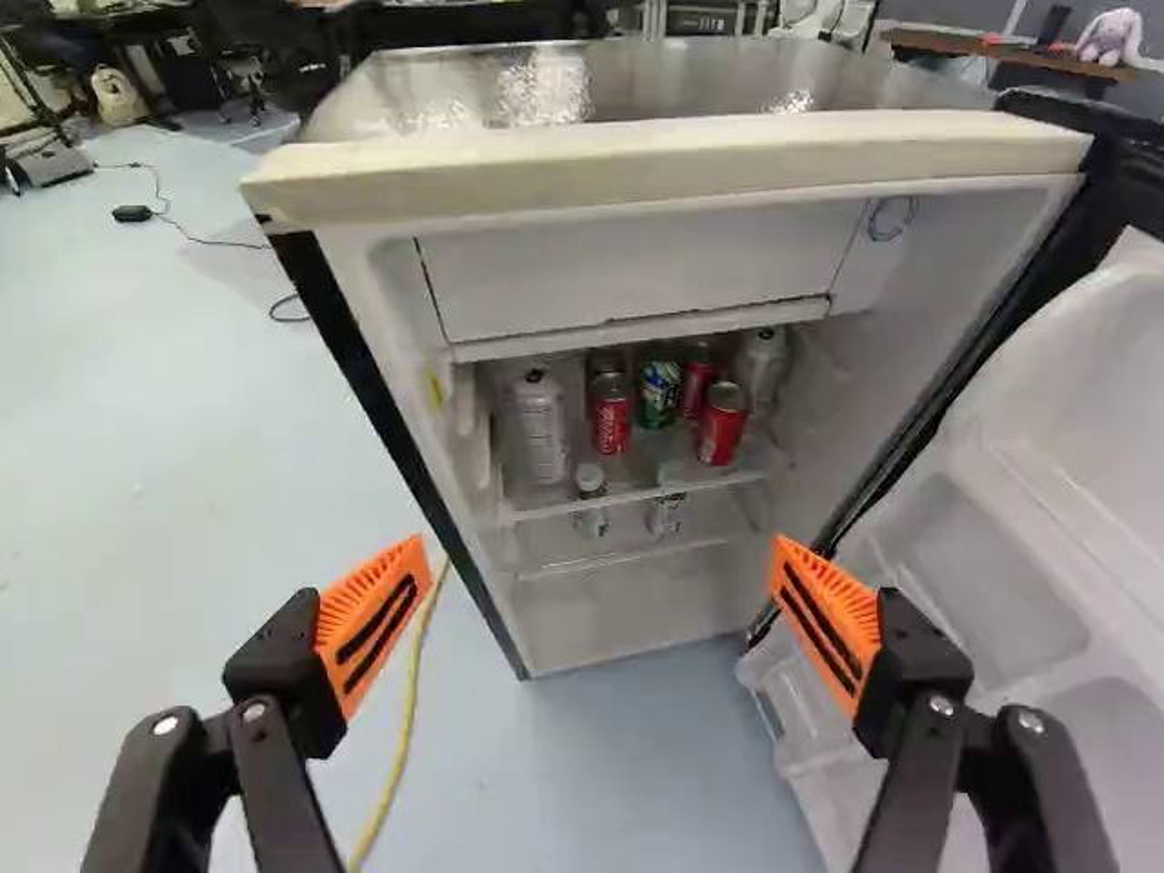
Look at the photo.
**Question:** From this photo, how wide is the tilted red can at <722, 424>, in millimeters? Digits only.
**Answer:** 52

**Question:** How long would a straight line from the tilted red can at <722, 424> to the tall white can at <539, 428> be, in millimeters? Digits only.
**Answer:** 220

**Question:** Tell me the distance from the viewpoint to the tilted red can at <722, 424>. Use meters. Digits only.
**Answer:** 0.52

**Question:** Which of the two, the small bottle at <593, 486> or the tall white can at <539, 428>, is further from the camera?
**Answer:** small bottle

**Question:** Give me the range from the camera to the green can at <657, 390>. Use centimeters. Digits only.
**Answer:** 56

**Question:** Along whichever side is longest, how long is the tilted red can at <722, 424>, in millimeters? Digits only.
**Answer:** 108

